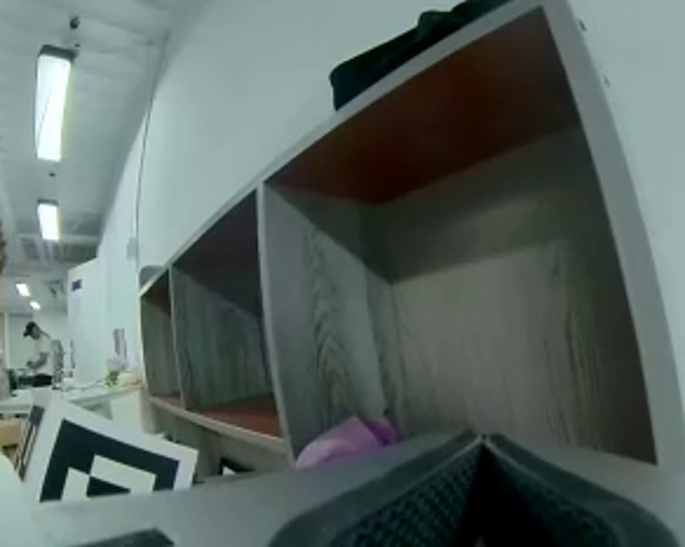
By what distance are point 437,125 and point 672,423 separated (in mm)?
222

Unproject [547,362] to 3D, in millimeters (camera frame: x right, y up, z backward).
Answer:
(154, -73, -238)

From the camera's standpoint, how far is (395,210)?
36.9 centimetres

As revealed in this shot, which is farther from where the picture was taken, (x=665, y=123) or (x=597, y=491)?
(x=665, y=123)

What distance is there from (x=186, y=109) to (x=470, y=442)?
134.7cm

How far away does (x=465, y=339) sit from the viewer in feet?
0.980

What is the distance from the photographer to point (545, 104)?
7.66 inches

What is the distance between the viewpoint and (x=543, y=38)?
0.136m

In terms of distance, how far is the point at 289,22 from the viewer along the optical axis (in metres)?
0.622

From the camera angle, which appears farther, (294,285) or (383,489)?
(294,285)

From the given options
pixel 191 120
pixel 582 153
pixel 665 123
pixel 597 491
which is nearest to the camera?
pixel 597 491

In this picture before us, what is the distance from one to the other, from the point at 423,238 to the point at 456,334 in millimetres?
99

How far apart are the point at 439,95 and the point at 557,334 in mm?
193

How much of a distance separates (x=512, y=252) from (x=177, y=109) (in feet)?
4.630

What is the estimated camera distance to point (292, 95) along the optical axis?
0.572 m

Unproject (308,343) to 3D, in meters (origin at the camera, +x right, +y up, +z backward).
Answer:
(-0.029, -0.057, -0.302)

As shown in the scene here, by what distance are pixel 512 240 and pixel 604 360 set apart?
0.121 m

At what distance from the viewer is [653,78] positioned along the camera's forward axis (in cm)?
16.6

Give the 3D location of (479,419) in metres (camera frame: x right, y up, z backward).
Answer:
(0.114, -0.132, -0.287)

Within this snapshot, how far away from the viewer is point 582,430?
0.213m

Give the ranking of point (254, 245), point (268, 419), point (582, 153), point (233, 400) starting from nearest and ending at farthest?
point (582, 153) → point (268, 419) → point (254, 245) → point (233, 400)

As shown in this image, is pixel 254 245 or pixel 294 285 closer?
pixel 294 285

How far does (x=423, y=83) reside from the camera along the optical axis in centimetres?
18.3
